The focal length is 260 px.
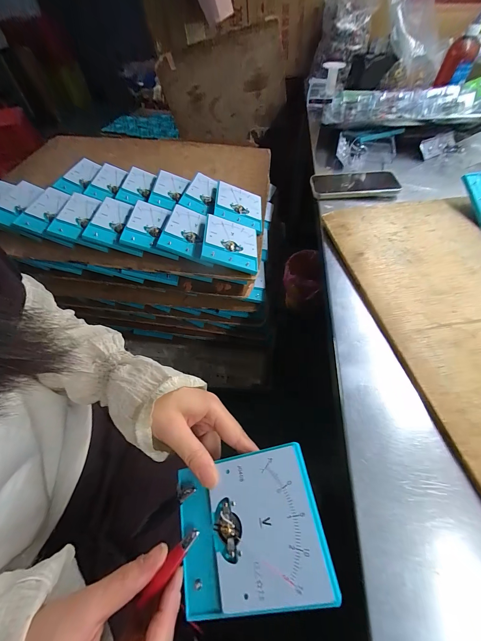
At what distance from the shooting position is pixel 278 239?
0.931m

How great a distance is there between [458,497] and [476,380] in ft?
0.386

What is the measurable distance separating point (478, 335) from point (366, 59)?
90.0 cm

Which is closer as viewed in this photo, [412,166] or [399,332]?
[399,332]

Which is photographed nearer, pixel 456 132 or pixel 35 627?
pixel 35 627

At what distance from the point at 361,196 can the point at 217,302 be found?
33.3cm

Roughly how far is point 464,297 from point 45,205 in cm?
68.3

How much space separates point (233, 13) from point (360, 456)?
119.1 cm

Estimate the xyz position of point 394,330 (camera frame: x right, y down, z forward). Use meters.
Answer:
(0.181, 0.012, 0.307)

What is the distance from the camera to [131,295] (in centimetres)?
52.4

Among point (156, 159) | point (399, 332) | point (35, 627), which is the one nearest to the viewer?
point (35, 627)

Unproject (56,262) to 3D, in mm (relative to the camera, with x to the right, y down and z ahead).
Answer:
(-334, -106, 475)

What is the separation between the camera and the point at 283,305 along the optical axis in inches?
44.06

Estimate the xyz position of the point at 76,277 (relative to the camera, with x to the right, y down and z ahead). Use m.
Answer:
(-0.315, -0.082, 0.500)

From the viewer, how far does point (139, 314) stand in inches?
23.18

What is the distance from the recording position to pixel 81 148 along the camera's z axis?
0.733 m

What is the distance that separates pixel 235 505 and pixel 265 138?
129.3cm

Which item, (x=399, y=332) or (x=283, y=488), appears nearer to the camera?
(x=283, y=488)

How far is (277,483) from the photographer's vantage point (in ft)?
0.677

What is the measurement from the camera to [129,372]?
9.68 inches

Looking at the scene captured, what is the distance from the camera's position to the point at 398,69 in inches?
31.75

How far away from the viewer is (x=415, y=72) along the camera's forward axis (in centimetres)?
82.9

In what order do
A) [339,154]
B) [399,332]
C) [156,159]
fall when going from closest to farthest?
[399,332] → [339,154] → [156,159]
